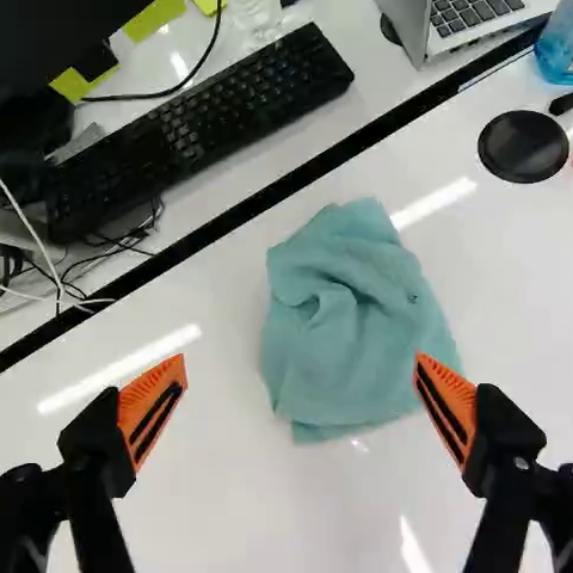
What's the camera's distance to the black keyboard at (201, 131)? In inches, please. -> 14.2 in
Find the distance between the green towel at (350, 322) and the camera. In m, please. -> 0.278 m
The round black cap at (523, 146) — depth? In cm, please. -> 30.7 cm
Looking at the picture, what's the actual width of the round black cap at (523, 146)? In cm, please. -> 9.1 cm
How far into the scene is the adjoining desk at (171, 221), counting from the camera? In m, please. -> 0.382 m
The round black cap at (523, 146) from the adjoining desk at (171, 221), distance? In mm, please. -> 427 mm
